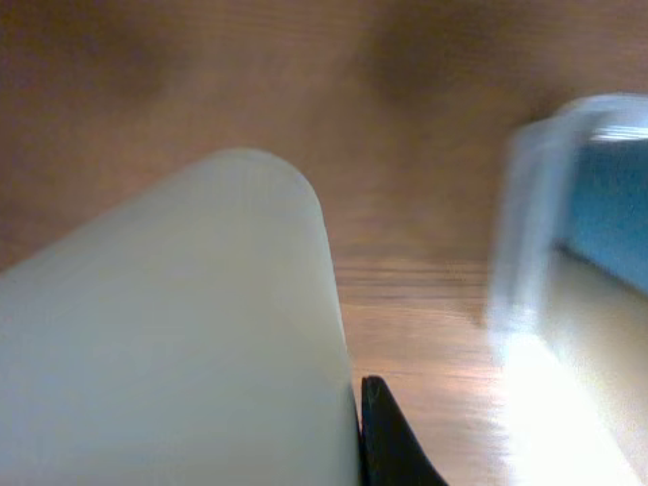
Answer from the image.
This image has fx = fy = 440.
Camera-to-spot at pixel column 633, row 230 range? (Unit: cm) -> 19.6cm
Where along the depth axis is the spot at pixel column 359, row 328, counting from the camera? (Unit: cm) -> 33.6cm
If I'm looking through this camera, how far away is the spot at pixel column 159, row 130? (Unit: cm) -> 31.0cm
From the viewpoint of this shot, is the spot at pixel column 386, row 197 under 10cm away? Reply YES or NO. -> NO
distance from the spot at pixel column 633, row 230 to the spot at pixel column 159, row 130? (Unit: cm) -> 29.2cm
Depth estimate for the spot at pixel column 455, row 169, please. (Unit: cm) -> 30.5cm
